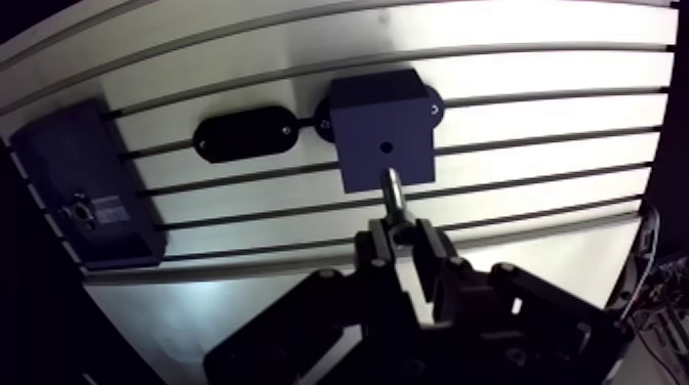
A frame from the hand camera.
The width across the black oval holder at (243,136) works out to 1.7 inches.
In camera coordinates, the black oval holder at (243,136) has a depth of 13.9 inches.
The dark tray at (86,174) has a depth from the camera of 15.3 inches.
Straight-line distance, the slotted worktop at (532,62) to the dark blue block at (381,117): 6.6 inches.
